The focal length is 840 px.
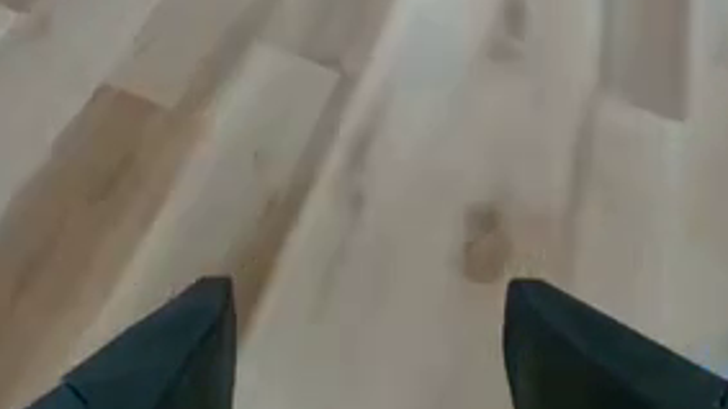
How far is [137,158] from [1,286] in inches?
2.56

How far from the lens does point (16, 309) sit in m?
0.244

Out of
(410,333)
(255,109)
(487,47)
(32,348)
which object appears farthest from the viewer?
(487,47)

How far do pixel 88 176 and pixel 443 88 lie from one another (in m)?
0.145

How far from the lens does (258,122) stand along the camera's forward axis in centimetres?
30.8

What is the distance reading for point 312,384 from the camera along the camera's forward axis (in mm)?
252

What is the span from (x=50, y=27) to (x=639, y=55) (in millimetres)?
253

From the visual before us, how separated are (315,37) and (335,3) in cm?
2.4

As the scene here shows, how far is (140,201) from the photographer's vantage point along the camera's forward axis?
27.6 centimetres

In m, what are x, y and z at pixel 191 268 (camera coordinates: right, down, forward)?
(-0.056, 0.021, 0.266)

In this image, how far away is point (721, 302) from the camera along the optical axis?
0.306m

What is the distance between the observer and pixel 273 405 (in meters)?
0.246

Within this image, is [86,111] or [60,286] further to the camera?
[86,111]

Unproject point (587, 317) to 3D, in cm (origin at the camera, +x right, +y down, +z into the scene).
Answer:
(2.4, 1.2, 9.4)

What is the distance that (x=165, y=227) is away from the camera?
27.2 cm

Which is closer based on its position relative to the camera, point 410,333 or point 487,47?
point 410,333

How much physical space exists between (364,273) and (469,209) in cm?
5.1

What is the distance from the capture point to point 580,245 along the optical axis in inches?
12.08

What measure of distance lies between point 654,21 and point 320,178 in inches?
7.71

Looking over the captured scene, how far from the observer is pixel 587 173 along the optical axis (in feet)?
1.078

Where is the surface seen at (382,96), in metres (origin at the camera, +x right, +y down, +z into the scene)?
(0.006, -0.043, 0.330)

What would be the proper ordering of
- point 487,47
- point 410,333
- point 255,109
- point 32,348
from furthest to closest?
point 487,47 → point 255,109 → point 410,333 → point 32,348

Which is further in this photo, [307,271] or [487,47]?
[487,47]
